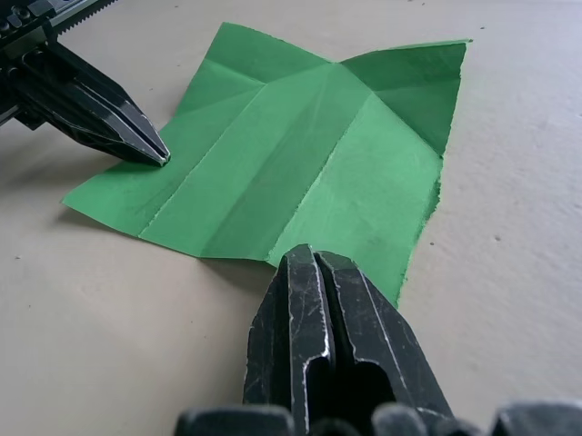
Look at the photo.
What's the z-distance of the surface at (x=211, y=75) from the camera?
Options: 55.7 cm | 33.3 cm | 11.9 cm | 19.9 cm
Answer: 19.9 cm
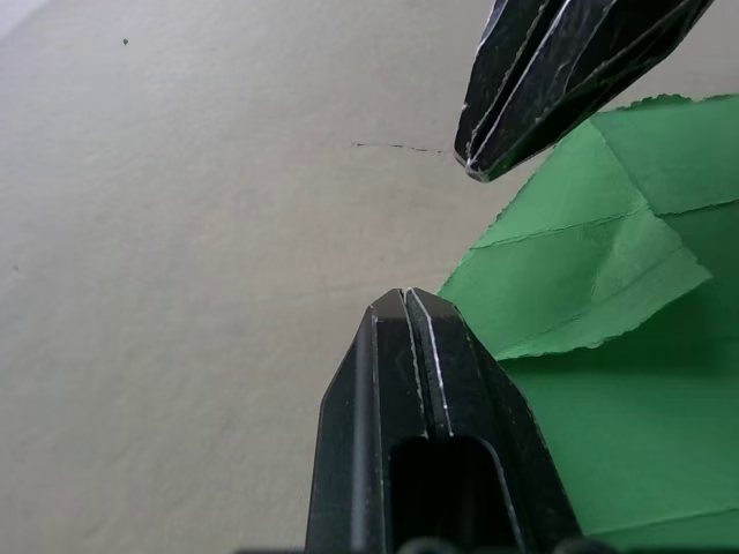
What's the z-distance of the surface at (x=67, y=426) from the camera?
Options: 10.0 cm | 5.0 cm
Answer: 10.0 cm
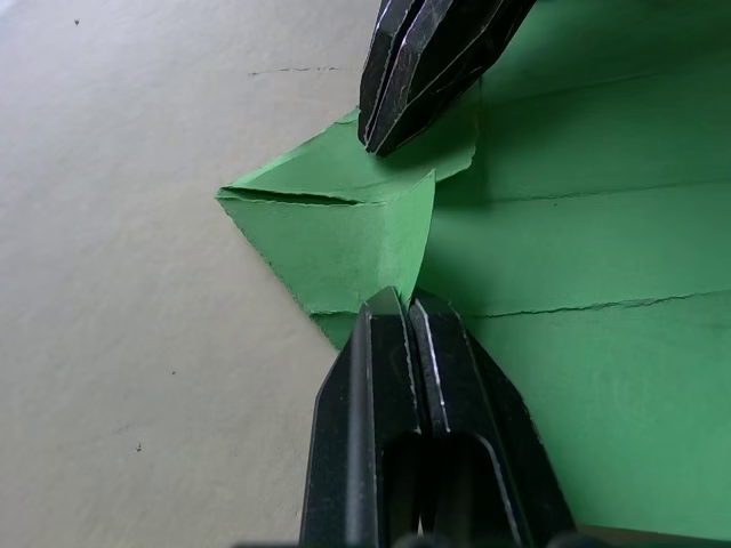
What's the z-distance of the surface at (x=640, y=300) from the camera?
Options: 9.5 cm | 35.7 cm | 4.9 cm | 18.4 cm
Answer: 9.5 cm
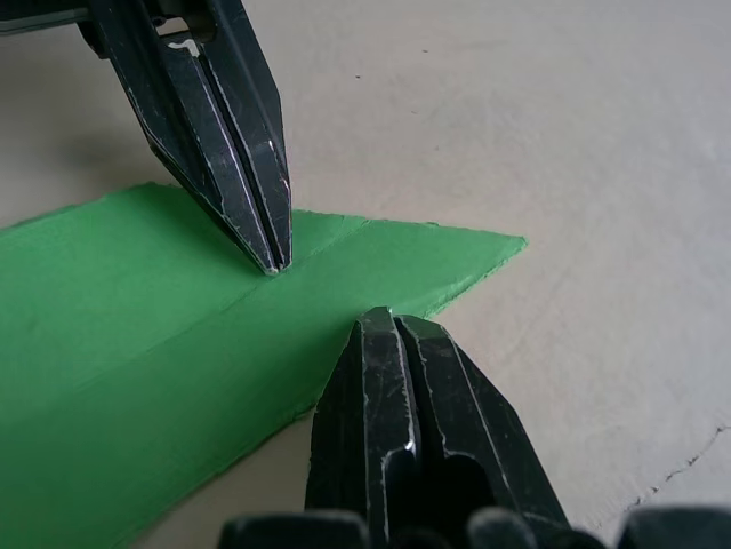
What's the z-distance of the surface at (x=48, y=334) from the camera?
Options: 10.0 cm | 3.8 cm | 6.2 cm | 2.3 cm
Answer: 10.0 cm
